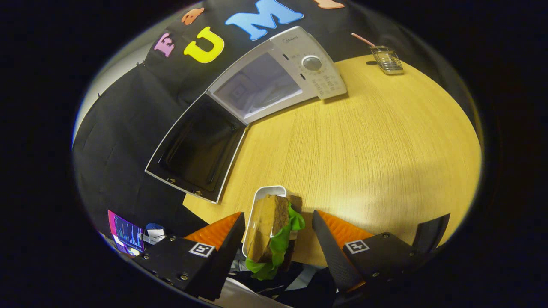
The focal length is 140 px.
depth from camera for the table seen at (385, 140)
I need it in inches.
~7.7 in.
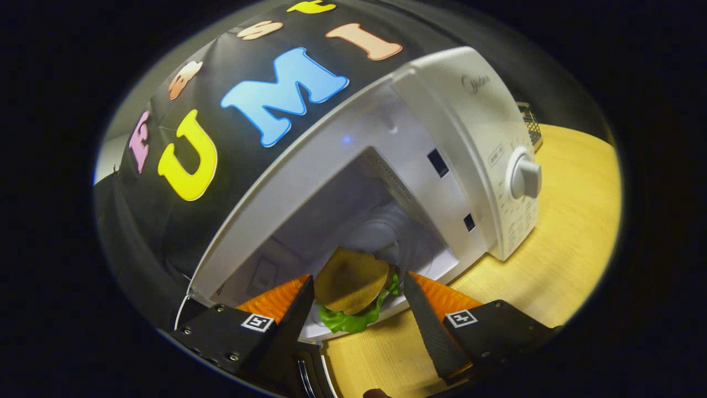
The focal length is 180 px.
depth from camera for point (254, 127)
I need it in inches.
~17.0 in.
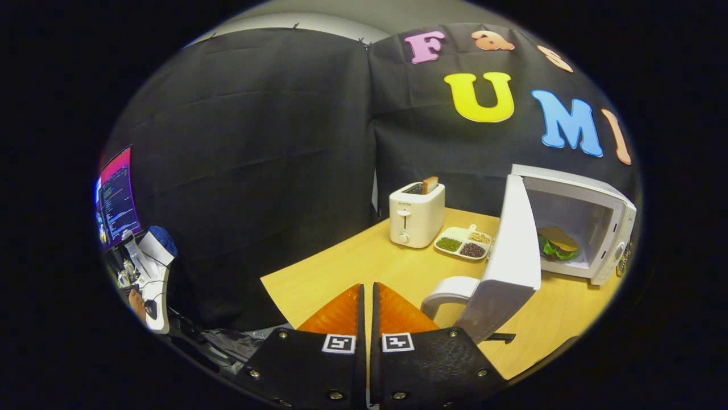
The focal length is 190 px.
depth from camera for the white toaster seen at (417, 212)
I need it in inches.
~17.5 in.
